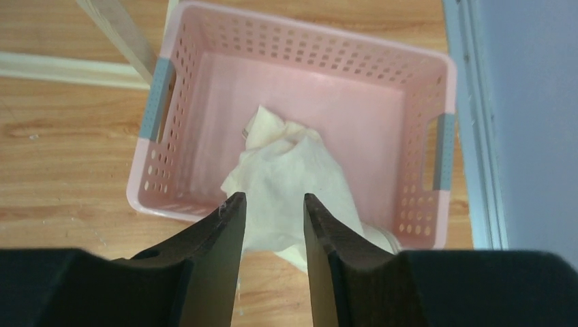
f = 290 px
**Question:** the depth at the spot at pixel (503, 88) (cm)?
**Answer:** 42.3 centimeters.

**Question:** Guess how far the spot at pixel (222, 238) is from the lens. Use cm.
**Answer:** 9.5 centimeters.

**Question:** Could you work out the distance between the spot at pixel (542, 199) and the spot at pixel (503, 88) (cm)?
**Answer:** 16.4 centimeters.

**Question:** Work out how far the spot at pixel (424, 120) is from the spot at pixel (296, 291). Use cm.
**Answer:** 24.4 centimeters.

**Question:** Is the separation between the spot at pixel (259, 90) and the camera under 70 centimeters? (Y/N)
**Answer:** Y.

